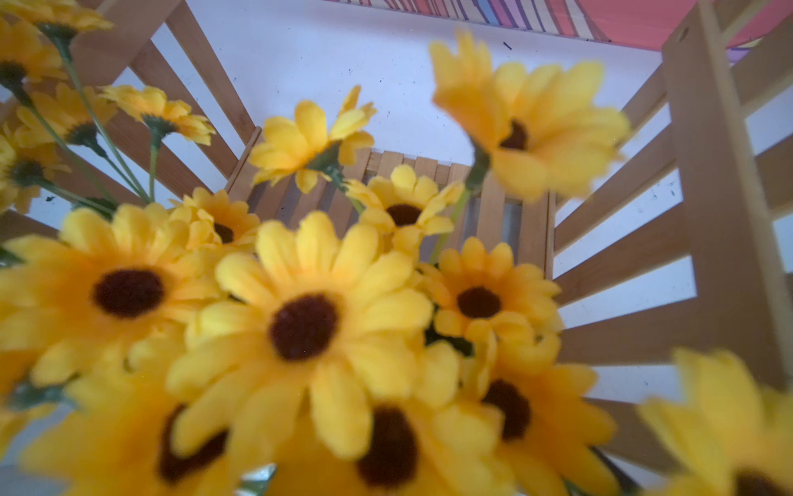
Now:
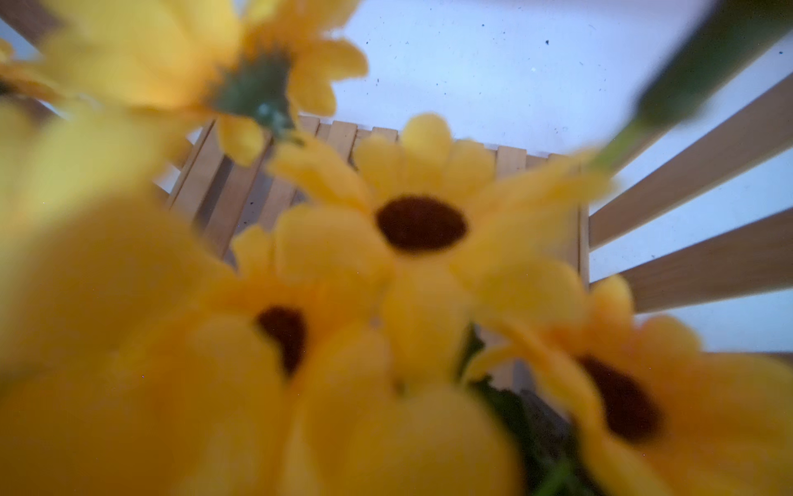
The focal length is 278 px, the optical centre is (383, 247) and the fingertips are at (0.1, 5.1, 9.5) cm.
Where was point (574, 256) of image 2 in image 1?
[541, 258]
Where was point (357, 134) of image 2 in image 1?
[370, 156]
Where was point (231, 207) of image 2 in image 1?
[269, 209]
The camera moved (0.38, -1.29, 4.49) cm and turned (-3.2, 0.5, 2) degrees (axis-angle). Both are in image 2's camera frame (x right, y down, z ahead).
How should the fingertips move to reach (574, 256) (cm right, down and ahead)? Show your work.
Same point in image 1: (541, 258)
Lens distortion: small
Without the rotation = (541, 258) rotated by (3.2, -0.5, -2) degrees = (538, 237)
Shift in x = 538 - 574 = -36 px
Pixels from centre = 538 - 383 = 155 px
Depth = (focal length · move right - pixels from centre · move ahead) / shift = (278 · 0.38 - 155 · 4.49) / (-36) = (105.64 - 695.95) / (-36) = -590.31 / (-36) = 16.4 cm
Right of the camera = (x - centre x) · depth / focal length = (574 - 383) · 16.4 / 278 = 11.3 cm
Down from the camera = (y - centre y) · depth / focal length = (256 - 247) · 16.4 / 278 = 0.5 cm
From the fingertips = (right, down, depth) - fingertips = (11.3, 0.5, 16.4) - (0.1, 5.1, 9.5) = (11.2, -4.6, 6.9) cm
Would closing now pinch that exact spot? no
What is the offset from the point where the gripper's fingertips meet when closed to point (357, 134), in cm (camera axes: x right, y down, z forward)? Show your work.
Same point in image 1: (370, 156)
Lens distortion: small
Without the rotation = (370, 156) rotated by (3.2, -0.5, -2) degrees = (364, 139)
Shift in x = 364 - 357 = 7 px, too small to triangulate
Depth by eye ≈ 21.0 cm
Right of the camera ≈ -2.0 cm
Down from the camera ≈ -7.9 cm
From the fingertips = (right, down, depth) - fingertips = (-2.0, -7.9, 21.0) - (0.1, 5.1, 9.5) = (-2.1, -13.0, 11.5) cm
Would closing now pinch that exact spot? no
